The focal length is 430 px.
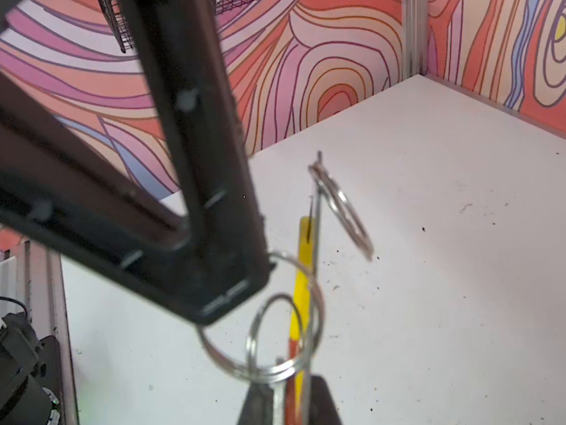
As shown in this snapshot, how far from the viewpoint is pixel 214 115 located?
0.196 feet

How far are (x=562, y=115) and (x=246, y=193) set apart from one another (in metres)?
0.748

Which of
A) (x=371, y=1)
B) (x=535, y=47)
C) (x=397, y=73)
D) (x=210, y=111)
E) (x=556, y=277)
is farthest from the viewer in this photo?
(x=397, y=73)

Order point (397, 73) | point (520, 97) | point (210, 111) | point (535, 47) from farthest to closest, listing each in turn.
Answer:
point (397, 73) > point (520, 97) > point (535, 47) > point (210, 111)

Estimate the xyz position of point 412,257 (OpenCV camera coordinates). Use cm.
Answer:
(15.4, 4.7, 52.5)

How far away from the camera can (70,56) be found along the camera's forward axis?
57.4cm

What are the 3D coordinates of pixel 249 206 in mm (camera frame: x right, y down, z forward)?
(-5, -1, 67)

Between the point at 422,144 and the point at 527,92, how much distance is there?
0.650ft

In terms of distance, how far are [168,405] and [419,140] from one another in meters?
0.499

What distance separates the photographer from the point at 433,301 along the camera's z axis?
48.0 cm

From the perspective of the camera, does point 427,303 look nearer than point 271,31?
Yes

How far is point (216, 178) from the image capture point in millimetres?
64

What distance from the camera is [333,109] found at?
841 millimetres

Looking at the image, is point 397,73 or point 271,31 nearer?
point 271,31

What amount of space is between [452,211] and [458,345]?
0.183 metres

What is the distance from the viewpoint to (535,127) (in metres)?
0.658

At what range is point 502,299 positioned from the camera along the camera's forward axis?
0.467 metres

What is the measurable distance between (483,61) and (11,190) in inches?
32.33

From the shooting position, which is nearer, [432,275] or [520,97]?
[432,275]

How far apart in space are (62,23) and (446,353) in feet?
1.934

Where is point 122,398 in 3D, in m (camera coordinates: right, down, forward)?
(-0.165, 0.175, 0.466)

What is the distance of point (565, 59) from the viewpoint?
2.008 ft

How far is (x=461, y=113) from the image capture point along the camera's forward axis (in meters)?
0.721
